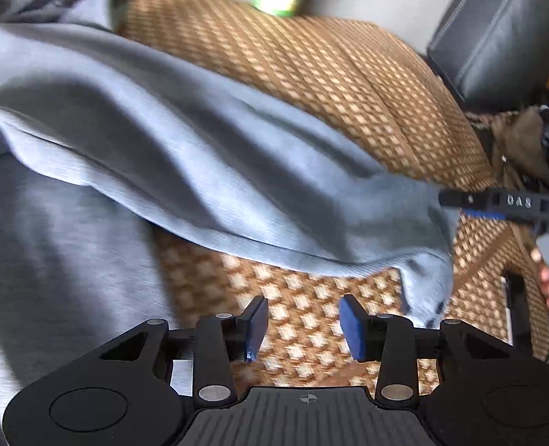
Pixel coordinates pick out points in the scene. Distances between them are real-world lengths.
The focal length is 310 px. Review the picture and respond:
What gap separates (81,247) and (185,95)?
0.481ft

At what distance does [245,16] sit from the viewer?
0.323 metres

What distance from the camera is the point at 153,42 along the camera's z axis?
25.0 centimetres

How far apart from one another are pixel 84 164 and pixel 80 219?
33mm

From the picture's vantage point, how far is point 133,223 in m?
0.175

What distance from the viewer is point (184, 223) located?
0.182 metres

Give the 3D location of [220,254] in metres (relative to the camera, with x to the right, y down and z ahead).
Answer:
(-0.036, 0.020, 0.201)

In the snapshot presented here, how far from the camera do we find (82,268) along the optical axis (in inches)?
5.84

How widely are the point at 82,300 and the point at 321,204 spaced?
0.590 feet

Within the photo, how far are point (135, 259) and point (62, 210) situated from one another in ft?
0.185

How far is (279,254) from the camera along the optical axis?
0.659ft

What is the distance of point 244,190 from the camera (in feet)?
0.639

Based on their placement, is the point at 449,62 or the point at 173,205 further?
the point at 449,62

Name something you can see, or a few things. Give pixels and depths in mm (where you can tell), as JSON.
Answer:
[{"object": "dark grey cushion", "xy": [501, 18], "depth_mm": 341}, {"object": "garment", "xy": [161, 121], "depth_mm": 192}, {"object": "mat", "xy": [335, 84]}]

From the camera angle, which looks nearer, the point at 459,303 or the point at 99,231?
the point at 99,231

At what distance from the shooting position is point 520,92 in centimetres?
45.5

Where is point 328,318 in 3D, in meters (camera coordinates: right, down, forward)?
(0.039, 0.069, 0.213)

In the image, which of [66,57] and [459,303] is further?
[459,303]
